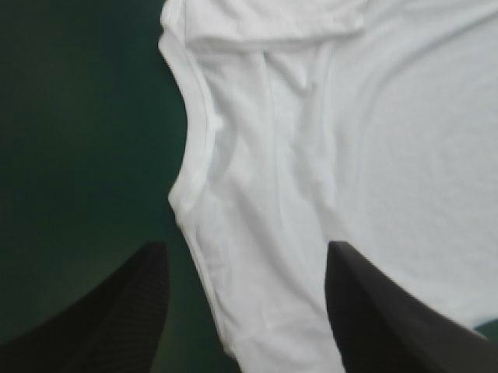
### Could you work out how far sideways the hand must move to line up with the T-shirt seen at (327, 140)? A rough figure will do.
right: 7 centimetres

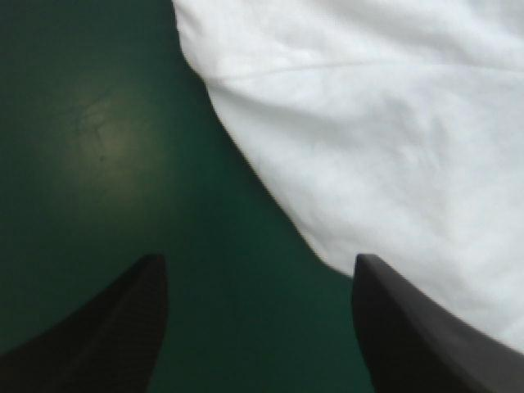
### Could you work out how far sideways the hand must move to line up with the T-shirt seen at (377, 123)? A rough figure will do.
right: 5 centimetres

